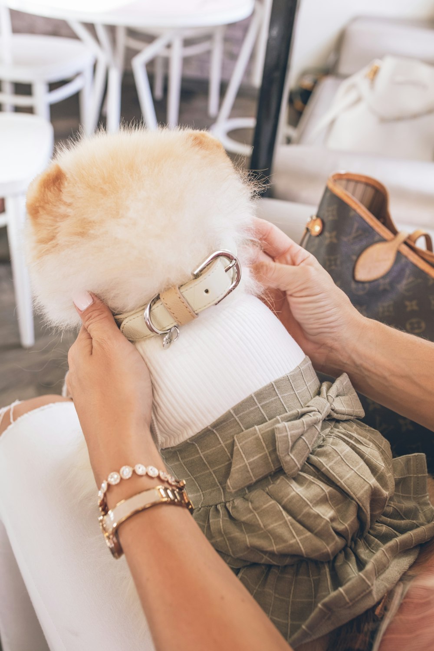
what is distance between the fabric bow @ x=290, y=435 and the gold bracelet @ x=136, y=507
(in centimeters) 11.6
Please tell me how long the gold bracelet @ x=136, y=507 is. (in centimeters) 6.0
Length of the fabric bow @ x=290, y=435? (in centimeters) 11.1
Measure the rhinestone bracelet @ x=128, y=475 to the leather luggage tag @ x=378, y=259, straight line. (in centimeters) 32.2
Give me the range from the camera to the rhinestone bracelet @ x=128, y=475. (in centimeters) 39.2
